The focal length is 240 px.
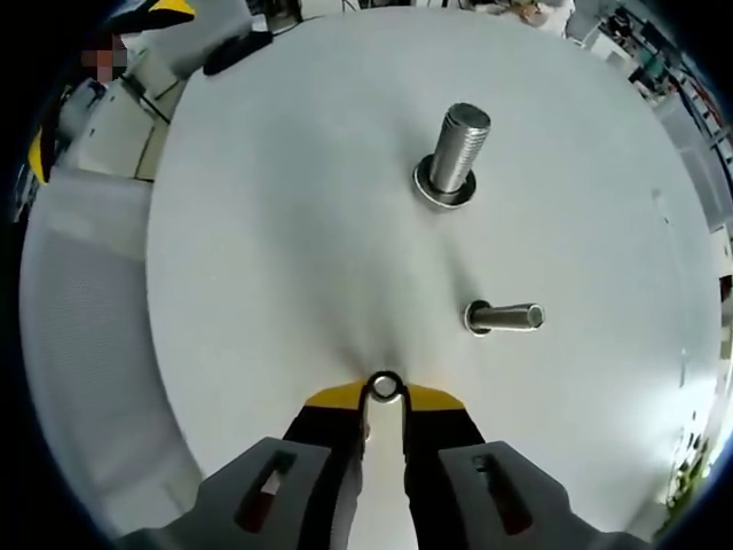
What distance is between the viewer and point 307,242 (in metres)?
0.140

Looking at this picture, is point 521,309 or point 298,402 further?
point 298,402

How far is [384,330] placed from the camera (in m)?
0.131

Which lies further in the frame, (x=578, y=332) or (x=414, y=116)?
(x=414, y=116)

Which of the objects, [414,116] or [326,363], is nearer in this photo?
[326,363]

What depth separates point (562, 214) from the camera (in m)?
0.137

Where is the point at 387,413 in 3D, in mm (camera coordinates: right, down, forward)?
(6, 75, 124)

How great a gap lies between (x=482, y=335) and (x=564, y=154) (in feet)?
0.592

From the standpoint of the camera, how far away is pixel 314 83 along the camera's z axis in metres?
0.165

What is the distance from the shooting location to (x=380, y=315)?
132mm

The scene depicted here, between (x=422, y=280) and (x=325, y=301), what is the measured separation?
0.055 m

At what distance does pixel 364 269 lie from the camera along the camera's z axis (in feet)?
0.447

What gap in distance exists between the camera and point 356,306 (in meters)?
0.133

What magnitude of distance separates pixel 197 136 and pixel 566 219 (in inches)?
13.43

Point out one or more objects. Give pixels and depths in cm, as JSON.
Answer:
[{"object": "small bolt", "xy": [504, 315], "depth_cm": 8.8}, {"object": "washer", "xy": [386, 386], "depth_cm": 12.4}]

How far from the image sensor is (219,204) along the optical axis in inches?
5.83

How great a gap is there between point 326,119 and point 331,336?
15.7 cm

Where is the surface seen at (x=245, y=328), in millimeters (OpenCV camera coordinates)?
(-81, 30, 134)
